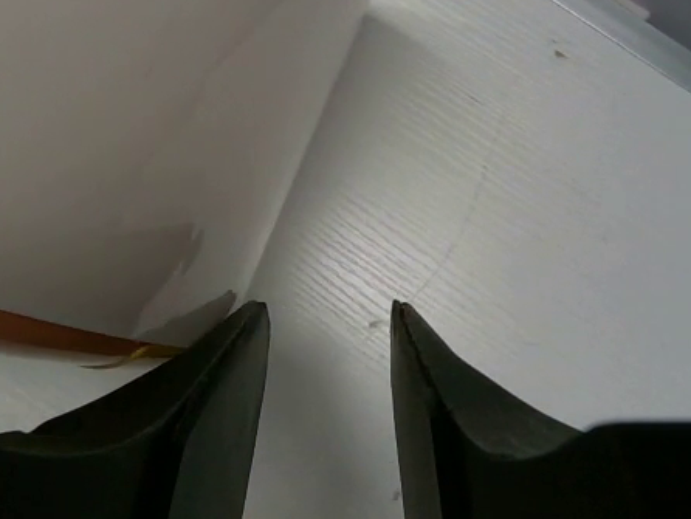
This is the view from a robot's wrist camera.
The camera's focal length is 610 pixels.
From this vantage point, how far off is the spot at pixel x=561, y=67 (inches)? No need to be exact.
11
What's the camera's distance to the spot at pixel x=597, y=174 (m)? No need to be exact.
0.28
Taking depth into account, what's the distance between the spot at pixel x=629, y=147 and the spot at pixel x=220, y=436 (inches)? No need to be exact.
10
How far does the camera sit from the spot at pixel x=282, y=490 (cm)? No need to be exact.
26
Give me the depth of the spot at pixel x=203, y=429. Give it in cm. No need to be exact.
9
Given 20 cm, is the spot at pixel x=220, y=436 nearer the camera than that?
Yes
